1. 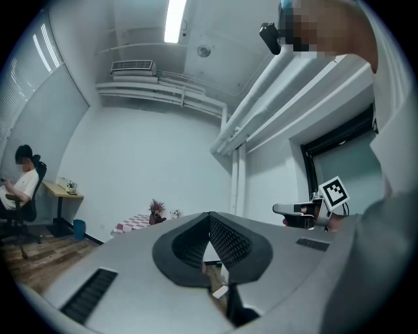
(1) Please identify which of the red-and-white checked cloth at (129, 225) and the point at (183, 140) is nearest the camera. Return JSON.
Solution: {"value": "red-and-white checked cloth at (129, 225)"}
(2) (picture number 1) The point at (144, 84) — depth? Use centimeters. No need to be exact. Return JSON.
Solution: {"value_cm": 123}
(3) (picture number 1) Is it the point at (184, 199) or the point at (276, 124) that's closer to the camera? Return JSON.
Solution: {"value": "point at (276, 124)"}
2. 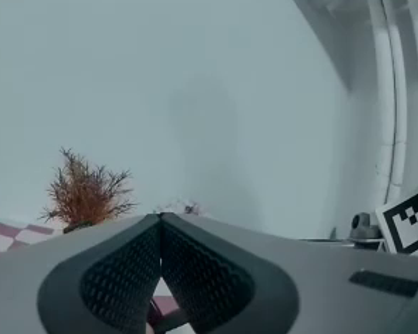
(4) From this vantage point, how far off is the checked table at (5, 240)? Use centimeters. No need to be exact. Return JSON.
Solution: {"value_cm": 42}
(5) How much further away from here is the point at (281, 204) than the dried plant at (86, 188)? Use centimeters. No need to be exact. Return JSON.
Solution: {"value_cm": 43}
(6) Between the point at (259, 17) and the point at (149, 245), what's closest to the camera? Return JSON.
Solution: {"value": "point at (149, 245)"}
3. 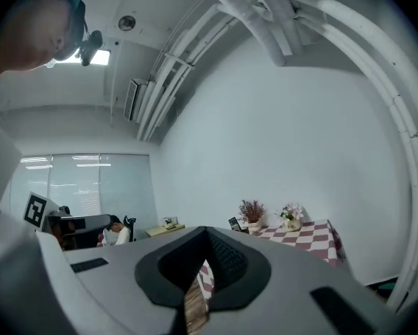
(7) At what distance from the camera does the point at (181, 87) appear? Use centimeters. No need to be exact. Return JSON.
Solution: {"value_cm": 181}
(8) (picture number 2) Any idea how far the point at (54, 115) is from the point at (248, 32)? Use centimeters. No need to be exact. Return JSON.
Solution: {"value_cm": 79}
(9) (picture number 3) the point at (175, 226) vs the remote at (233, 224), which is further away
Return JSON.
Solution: {"value": "point at (175, 226)"}
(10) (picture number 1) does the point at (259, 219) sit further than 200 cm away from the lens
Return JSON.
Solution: {"value": false}
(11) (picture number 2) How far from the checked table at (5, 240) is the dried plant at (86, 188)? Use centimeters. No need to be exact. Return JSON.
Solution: {"value_cm": 27}
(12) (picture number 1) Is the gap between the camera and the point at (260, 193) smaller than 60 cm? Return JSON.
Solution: {"value": false}
